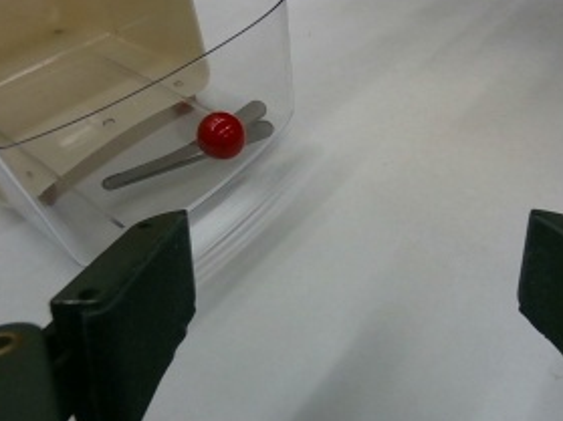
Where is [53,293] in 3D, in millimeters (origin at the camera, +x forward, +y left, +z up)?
(190, 93, -34)

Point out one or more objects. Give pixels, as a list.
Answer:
- clear drawer (241, 23)

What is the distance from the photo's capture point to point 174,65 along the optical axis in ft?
0.902

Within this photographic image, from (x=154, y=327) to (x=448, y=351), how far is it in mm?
120

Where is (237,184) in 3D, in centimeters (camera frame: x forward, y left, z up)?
(22.6, 2.2, 1.3)

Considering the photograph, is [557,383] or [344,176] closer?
[557,383]

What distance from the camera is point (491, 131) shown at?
24.1 centimetres

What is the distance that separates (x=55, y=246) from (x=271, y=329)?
0.109 m

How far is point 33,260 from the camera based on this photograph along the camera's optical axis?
0.664ft

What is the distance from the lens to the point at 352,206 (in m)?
0.210

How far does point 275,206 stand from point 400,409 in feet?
0.350

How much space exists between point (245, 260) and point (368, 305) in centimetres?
5.6

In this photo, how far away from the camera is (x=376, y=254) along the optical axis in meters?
0.189

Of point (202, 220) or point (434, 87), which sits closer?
point (202, 220)

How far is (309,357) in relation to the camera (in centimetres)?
16.0

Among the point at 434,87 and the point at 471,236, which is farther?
the point at 434,87

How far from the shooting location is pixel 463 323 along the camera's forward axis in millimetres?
163

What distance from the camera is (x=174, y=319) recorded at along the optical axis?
0.083 m
